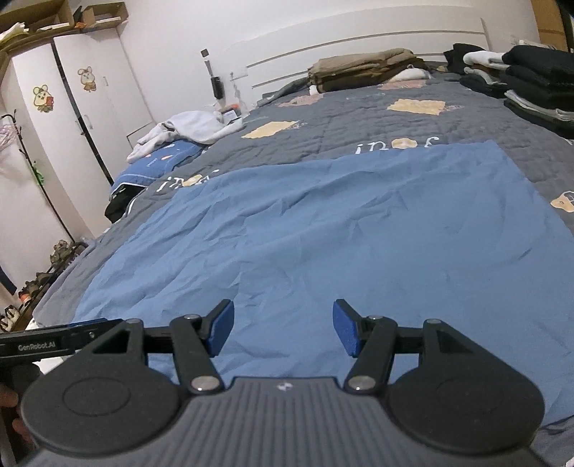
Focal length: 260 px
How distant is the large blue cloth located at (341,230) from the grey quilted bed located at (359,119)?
22 inches

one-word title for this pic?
Laundry

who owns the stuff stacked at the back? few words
Can't tell from the photo.

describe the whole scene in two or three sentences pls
A blue cloth is spread over a grey quilted bed with beige patches, with piles of folded fabric around the far edges. A white cabinet with bear stickers stands on the left. The black gripper's two fingers are at the bottom of the view.

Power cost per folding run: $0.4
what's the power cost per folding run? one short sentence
The power cost per folding run is $0.4.

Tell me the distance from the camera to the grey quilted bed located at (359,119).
28 inches

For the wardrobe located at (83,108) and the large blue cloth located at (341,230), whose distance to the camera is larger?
The wardrobe

